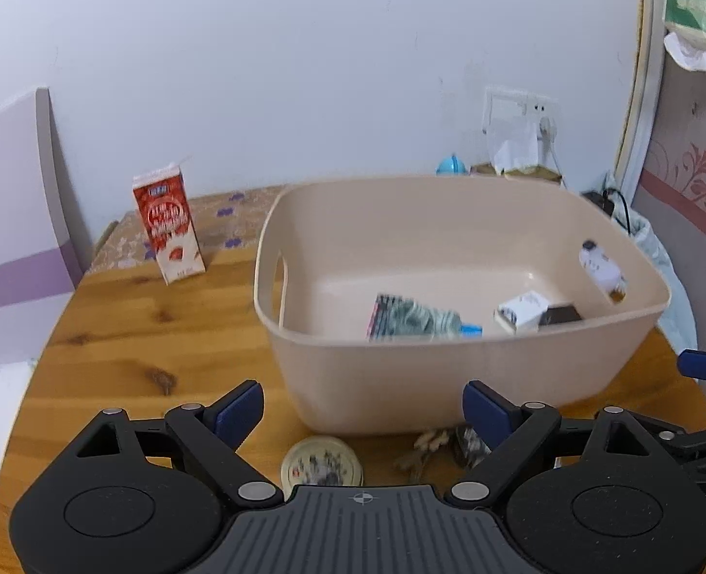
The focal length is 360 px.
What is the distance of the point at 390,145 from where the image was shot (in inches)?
23.79

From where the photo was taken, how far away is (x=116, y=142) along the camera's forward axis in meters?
0.50

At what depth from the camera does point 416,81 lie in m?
0.54

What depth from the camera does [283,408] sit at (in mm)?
273

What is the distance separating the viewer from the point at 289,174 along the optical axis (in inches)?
24.07

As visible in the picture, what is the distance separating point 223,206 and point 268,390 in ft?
1.23

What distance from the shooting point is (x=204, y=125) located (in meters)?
0.53

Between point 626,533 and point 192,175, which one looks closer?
point 626,533

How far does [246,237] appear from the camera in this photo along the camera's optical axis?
477mm

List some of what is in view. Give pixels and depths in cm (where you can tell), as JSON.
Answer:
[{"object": "wall socket", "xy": [519, 111]}, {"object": "white box", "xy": [523, 311], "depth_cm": 30.6}, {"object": "patterned packet", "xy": [412, 318], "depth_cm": 30.7}, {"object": "round tin lid", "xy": [322, 467], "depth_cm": 21.4}, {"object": "beige plastic bin", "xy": [412, 369], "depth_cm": 18.1}, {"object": "wooden table", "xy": [123, 330], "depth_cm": 34.1}]

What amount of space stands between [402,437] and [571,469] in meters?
0.20

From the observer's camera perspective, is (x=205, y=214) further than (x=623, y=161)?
No

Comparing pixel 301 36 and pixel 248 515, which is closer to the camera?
pixel 248 515

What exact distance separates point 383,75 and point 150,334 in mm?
512

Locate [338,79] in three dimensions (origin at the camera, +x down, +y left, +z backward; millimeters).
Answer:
(-337, 25, -519)

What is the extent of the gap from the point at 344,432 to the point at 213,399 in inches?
4.66

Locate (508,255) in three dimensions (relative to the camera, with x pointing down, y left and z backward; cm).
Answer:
(-3.6, -17.4, -38.0)

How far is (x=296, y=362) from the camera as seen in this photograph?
18.4 cm
